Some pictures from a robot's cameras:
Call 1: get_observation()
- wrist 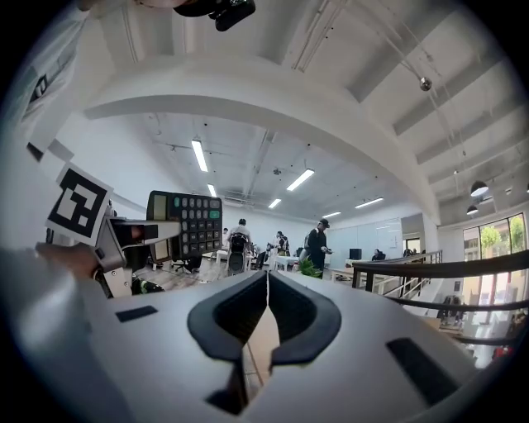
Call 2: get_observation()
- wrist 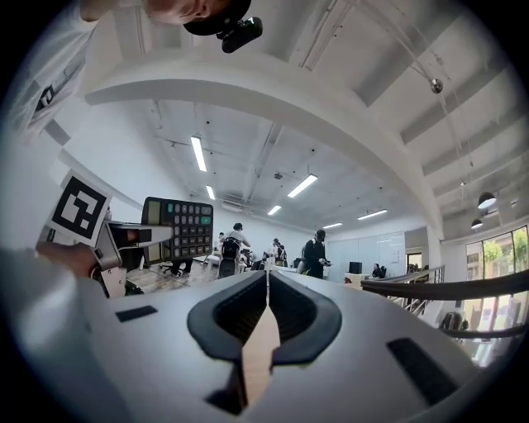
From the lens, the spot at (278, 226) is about 6.60 metres away.
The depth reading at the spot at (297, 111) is 0.84 metres.
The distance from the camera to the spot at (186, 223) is 0.21 metres.
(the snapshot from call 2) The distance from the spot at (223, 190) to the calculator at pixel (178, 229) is 5.81 metres.
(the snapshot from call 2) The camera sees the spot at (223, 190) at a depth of 5.60 metres.
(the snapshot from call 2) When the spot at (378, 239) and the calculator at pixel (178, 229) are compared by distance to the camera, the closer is the calculator at pixel (178, 229).
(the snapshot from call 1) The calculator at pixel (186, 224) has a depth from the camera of 0.19 metres.
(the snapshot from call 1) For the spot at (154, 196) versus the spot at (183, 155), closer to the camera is the spot at (154, 196).
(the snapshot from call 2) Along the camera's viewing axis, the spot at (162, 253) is 0.18 metres out.
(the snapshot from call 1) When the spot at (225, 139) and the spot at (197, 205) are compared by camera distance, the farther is the spot at (225, 139).
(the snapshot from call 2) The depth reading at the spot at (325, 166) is 3.32 metres.
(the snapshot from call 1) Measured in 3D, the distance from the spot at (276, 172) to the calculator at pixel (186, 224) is 3.08 metres.
